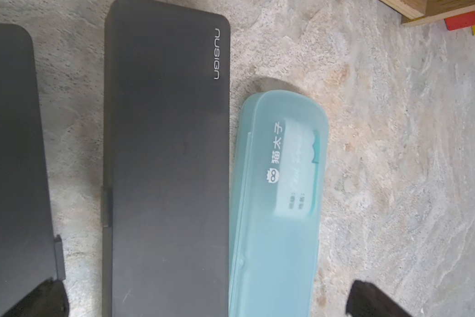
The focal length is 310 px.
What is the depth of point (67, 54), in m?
0.158
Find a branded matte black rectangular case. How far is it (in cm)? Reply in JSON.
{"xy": [167, 43], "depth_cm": 15.9}
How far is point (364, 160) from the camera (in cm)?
28.1
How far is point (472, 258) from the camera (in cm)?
39.7
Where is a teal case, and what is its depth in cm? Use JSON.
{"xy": [283, 121], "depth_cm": 21.0}
